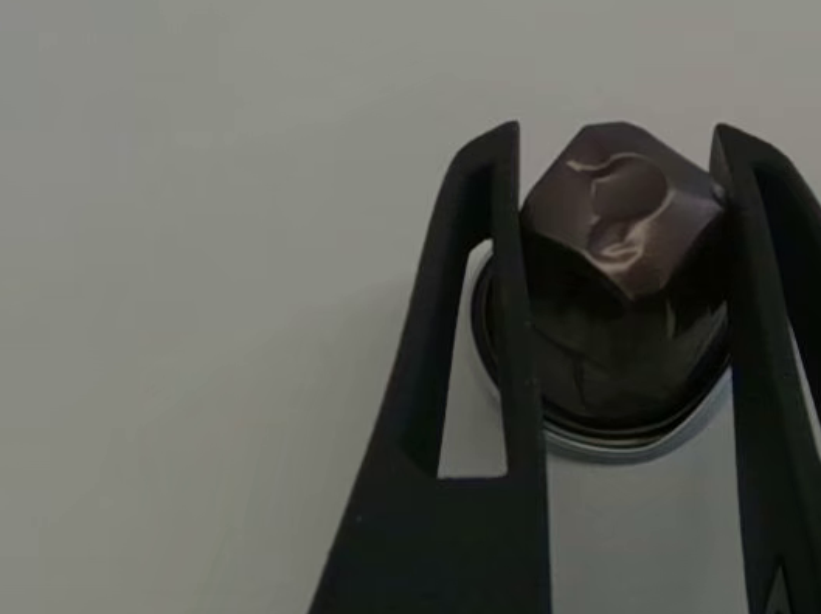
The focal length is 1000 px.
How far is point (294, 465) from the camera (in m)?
0.129
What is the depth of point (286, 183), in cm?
15.7
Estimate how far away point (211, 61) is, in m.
0.175
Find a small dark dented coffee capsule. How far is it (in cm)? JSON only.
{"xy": [621, 210], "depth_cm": 10.6}
